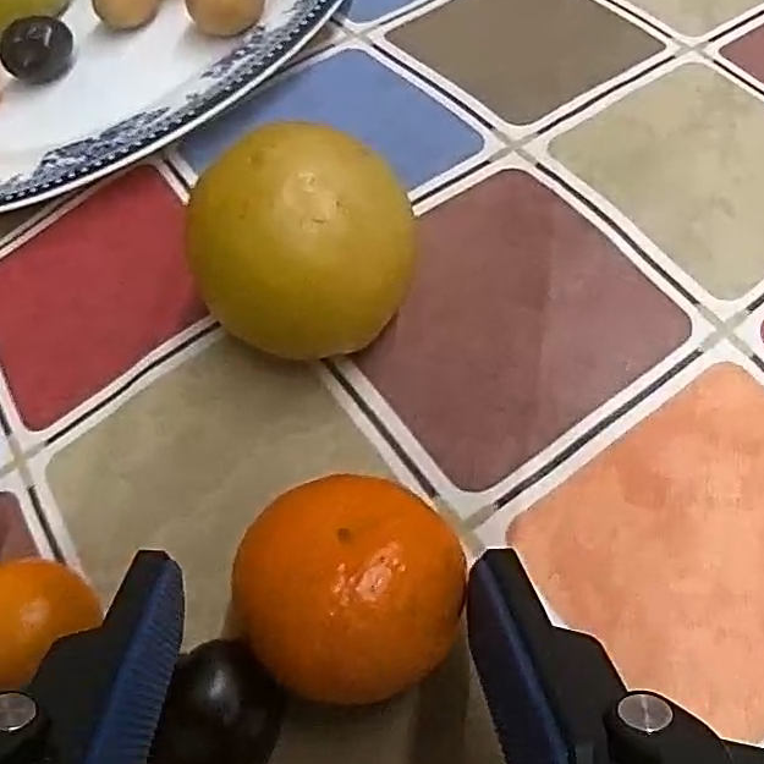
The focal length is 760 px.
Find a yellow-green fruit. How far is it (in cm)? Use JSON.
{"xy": [296, 223], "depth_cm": 14.2}
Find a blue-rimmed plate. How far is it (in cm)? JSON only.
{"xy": [139, 89], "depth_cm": 23.8}
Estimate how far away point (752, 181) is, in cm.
17.2
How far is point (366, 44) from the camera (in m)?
0.229
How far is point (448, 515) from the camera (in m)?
0.149
